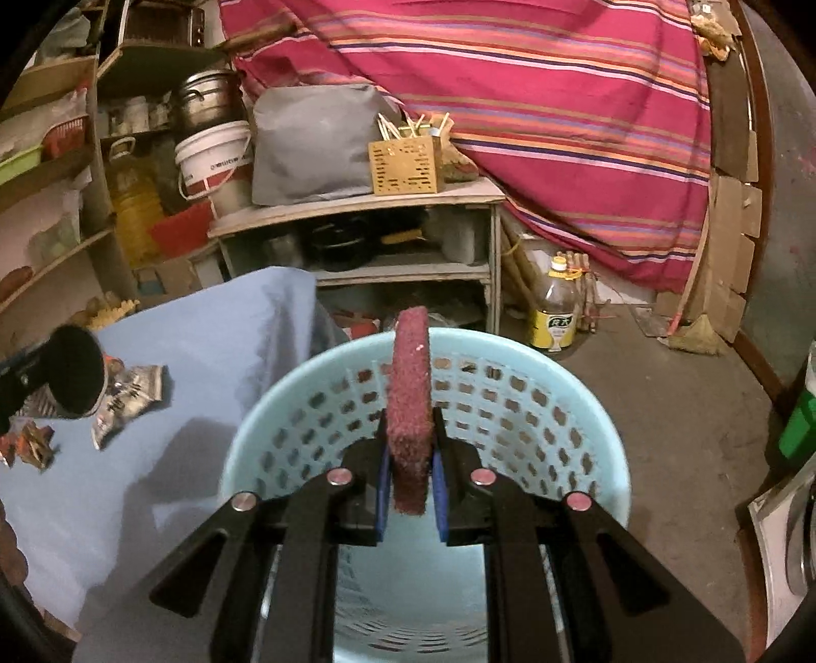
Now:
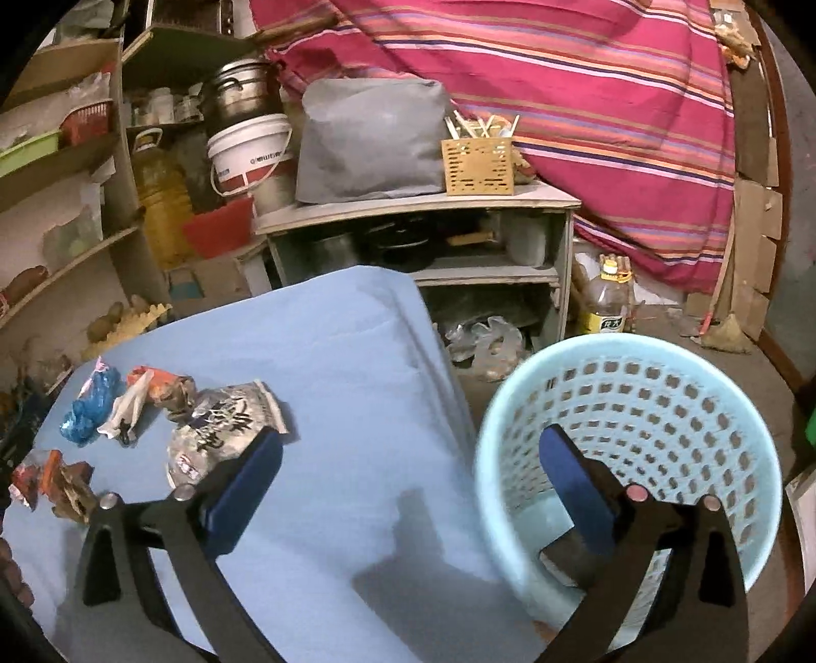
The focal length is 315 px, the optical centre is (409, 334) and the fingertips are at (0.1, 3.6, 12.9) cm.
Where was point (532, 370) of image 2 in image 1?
[330, 359]
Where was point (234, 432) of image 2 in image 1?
[131, 397]
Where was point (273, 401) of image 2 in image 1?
[159, 377]
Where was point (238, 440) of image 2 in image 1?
[133, 404]
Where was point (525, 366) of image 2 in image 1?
[322, 357]
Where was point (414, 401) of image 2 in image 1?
[243, 382]
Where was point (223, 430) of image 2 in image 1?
[124, 396]
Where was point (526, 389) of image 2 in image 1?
[319, 377]
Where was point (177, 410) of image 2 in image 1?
[109, 384]
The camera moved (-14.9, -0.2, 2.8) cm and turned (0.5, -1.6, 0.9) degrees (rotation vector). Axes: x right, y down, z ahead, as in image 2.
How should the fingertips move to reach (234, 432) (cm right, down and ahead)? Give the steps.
In image 1: (131, 397)
Lens distortion: too large to triangulate
Estimated depth ≈ 20.5 cm
Right of the camera ≈ -13.3 cm
Down from the camera ≈ 7.4 cm
From the fingertips = (right, down, depth) − fingertips = (-13.3, 7.4, 20.5) − (0.1, 3.6, 12.9) = (-13.4, 3.8, 7.6) cm
Is that point where the fingertips would close? no
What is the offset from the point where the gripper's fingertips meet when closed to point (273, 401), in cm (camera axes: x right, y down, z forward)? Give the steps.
In image 1: (159, 377)
Lens distortion: too large to triangulate
Estimated depth ≈ 23.5 cm
Right of the camera ≈ -11.1 cm
Down from the camera ≈ 5.4 cm
From the fingertips = (right, down, depth) − fingertips = (-11.1, 5.4, 23.5) − (0.1, 3.6, 12.9) = (-11.2, 1.8, 10.6) cm
Is that point where the fingertips would close? no
